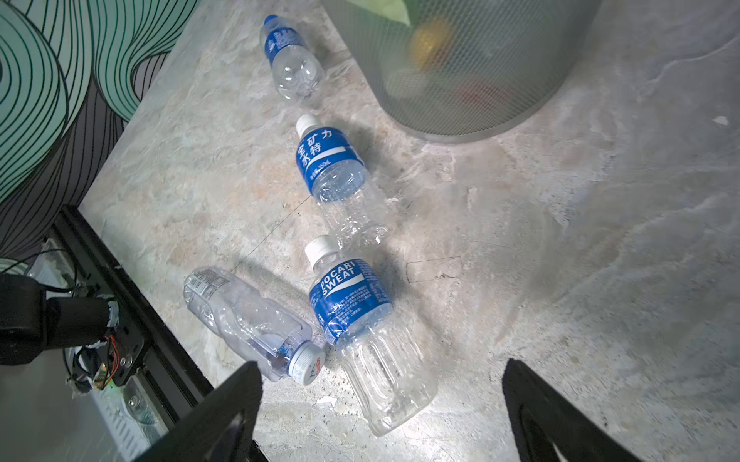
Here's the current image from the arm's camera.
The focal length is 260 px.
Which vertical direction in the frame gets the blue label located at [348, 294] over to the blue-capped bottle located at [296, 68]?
Up
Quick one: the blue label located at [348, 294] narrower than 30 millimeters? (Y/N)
N
